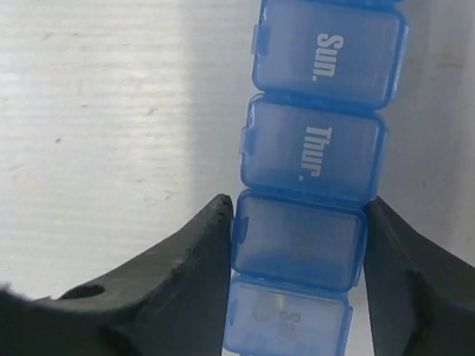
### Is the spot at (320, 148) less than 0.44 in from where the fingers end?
No

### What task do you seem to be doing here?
I seem to be gripping or handling a blue pill organizer.

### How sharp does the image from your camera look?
Somewhat soft and low resolution

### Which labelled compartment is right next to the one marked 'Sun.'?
The one marked 'Thur.'

